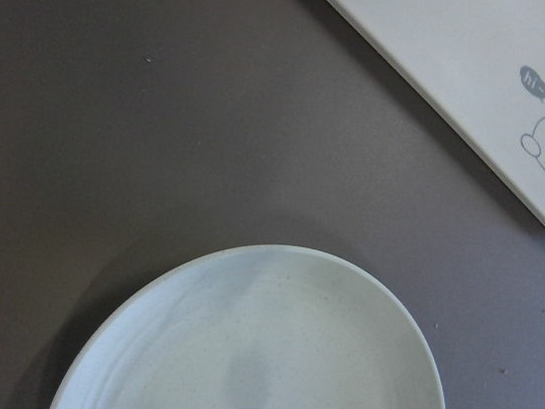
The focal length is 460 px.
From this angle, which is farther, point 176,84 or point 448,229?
point 448,229

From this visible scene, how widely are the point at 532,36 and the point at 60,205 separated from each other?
322 millimetres

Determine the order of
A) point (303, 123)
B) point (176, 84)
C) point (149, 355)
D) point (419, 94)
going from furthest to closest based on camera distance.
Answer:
point (419, 94) → point (303, 123) → point (176, 84) → point (149, 355)

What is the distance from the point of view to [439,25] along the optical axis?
297 millimetres

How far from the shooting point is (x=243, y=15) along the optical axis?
256mm

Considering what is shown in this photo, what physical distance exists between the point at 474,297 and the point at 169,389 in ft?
0.633

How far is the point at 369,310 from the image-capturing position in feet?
0.817

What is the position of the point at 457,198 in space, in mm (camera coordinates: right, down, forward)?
(118, -4, 293)

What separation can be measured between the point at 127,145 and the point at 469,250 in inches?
8.48

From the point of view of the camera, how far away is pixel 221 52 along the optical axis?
25.0cm

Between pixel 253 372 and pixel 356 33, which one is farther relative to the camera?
pixel 356 33

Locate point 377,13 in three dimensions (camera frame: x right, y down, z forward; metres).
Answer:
(0.064, -0.116, 0.282)

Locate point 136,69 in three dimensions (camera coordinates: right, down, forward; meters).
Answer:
(-0.069, -0.068, 0.235)

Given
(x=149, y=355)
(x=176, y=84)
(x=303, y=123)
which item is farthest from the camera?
(x=303, y=123)

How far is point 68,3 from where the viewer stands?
22.7 centimetres

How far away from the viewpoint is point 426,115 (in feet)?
0.952

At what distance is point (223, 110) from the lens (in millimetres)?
248

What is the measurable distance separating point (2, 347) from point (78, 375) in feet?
0.140

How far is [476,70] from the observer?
11.95 inches

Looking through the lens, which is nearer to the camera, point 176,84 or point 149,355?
point 149,355

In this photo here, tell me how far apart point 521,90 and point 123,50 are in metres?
0.257

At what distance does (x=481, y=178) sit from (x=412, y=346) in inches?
4.86

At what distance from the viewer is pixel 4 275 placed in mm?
208
